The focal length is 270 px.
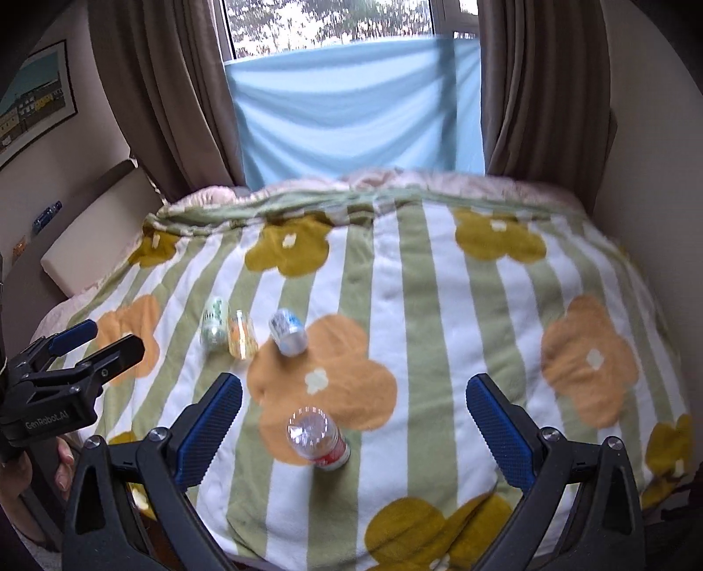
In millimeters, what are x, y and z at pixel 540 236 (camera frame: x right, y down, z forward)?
(459, -151, 531)

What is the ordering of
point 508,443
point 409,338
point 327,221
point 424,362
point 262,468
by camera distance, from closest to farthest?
1. point 508,443
2. point 262,468
3. point 424,362
4. point 409,338
5. point 327,221

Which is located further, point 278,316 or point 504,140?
point 504,140

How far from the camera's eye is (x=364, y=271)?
0.592 m

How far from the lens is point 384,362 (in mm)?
445

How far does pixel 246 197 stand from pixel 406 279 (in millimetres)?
629

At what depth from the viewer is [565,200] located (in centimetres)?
68.1

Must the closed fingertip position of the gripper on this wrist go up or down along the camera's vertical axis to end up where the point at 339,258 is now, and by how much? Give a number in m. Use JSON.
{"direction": "up", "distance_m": 0.131}

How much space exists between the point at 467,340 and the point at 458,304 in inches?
3.09

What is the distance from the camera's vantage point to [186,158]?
2.797ft

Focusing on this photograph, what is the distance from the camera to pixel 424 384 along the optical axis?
408 mm

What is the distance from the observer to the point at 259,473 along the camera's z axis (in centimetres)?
33.7

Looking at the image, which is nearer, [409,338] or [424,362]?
[424,362]

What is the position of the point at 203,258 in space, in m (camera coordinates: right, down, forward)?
(-0.428, -0.116, 0.695)

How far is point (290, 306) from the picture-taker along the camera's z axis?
560mm

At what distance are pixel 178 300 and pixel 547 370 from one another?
32.90 inches

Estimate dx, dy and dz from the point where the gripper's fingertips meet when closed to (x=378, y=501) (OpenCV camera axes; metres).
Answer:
(0.035, 0.243, 0.165)

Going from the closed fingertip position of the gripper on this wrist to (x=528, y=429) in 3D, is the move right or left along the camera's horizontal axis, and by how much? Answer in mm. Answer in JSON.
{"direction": "right", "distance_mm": 57}

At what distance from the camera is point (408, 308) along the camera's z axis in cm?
51.3

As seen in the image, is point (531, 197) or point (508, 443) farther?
point (531, 197)

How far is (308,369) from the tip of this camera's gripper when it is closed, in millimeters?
349

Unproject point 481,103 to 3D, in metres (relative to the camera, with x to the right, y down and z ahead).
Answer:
(0.490, -0.735, 0.734)

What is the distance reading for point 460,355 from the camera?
43.2 cm

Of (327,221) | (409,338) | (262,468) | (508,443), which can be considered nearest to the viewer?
(508,443)

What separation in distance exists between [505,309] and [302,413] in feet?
1.344

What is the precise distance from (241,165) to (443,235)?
0.923 m

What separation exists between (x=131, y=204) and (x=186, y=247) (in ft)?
1.636
